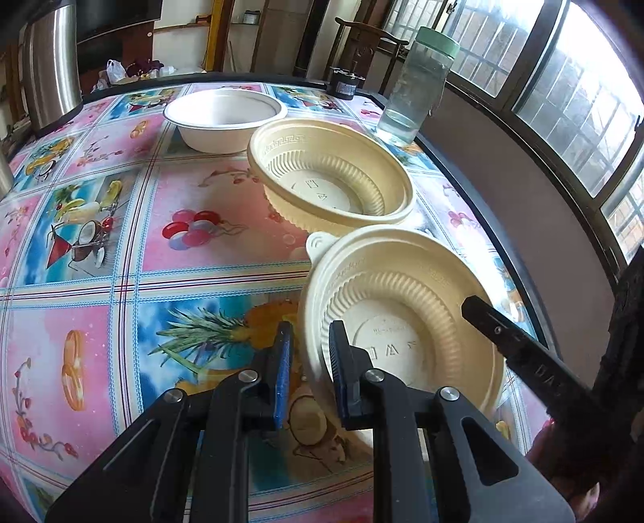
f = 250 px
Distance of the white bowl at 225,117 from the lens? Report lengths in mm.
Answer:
253 mm
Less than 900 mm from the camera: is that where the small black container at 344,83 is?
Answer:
yes
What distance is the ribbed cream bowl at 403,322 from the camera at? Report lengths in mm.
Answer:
171 mm
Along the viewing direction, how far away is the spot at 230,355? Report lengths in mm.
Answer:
133 mm
